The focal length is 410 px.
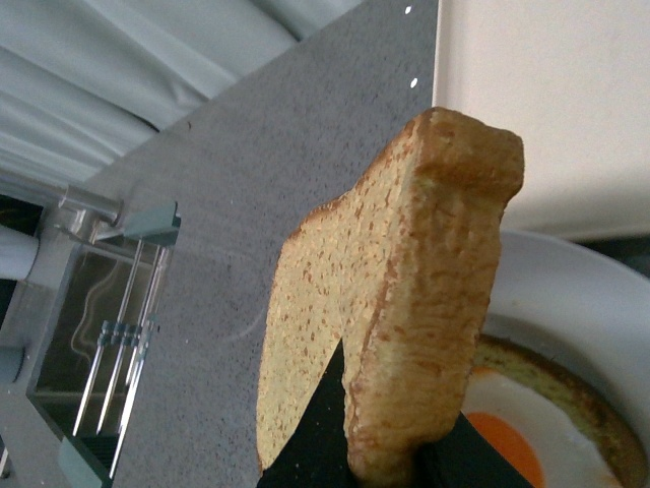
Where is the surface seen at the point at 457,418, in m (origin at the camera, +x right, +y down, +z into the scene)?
(0.022, 0.029, 0.068)

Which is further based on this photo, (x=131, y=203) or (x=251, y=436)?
(x=131, y=203)

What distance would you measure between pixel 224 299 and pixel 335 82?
0.226 meters

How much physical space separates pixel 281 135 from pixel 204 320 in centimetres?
20.3

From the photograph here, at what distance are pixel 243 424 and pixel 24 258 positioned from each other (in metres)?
1.118

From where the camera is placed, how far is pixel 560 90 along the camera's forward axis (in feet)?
0.673

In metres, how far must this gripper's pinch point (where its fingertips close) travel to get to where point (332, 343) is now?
0.007

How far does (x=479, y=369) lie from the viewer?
0.533ft

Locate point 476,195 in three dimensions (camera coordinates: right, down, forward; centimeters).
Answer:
(2.4, -0.8, 6.3)

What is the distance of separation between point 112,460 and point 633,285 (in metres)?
0.554

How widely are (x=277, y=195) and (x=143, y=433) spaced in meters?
0.304

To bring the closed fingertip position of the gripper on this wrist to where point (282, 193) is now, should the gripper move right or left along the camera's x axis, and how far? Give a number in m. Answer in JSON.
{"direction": "left", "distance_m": 0.047}

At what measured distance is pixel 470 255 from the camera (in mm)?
62

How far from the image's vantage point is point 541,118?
20.9 centimetres

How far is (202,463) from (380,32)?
0.392 meters

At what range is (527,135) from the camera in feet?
0.695

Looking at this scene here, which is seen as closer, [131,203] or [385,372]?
[385,372]

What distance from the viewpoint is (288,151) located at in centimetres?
38.4

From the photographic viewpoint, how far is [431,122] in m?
0.063

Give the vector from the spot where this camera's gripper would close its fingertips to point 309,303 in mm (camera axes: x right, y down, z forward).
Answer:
(-13, -5, 31)

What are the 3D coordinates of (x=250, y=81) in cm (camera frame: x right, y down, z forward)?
(-9.2, -20.3, 49.0)

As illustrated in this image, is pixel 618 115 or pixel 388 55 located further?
pixel 388 55

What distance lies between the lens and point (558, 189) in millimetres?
192

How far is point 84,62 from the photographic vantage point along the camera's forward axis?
0.519 metres

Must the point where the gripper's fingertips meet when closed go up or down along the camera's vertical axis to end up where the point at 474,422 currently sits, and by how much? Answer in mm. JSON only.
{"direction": "down", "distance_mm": 43}

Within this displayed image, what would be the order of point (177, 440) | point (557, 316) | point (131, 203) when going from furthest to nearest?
1. point (131, 203)
2. point (177, 440)
3. point (557, 316)

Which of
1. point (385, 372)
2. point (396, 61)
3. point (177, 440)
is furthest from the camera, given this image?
point (177, 440)
